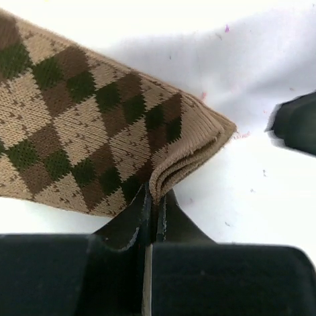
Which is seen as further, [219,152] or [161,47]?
[219,152]

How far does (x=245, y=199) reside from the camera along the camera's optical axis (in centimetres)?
19.0

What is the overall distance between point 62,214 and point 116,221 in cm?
6.5

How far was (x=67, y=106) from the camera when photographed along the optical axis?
126mm

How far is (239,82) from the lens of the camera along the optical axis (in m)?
0.165

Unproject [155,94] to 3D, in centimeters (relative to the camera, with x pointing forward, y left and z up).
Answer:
(13.8, 0.1, 3.3)

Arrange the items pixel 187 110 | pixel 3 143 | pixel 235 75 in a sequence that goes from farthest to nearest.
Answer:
1. pixel 235 75
2. pixel 187 110
3. pixel 3 143

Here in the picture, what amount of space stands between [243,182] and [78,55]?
0.134 m

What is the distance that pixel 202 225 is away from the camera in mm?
182

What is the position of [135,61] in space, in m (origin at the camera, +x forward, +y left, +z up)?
(0.140, 0.012, 0.051)

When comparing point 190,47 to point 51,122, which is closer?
point 51,122

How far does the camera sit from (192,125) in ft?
0.459

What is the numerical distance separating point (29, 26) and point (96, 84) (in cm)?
3.7

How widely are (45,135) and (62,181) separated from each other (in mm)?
24

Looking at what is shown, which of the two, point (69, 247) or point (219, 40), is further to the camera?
point (219, 40)

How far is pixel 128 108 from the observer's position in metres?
0.135

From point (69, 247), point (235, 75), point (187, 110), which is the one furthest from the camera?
point (235, 75)

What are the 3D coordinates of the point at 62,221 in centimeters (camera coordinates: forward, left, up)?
(14.6, 5.2, -3.5)

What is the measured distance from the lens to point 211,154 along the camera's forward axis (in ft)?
0.438

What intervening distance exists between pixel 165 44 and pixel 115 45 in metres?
0.028

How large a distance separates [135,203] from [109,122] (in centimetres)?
4.6

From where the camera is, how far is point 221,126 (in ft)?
0.443

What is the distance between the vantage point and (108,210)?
0.144 m
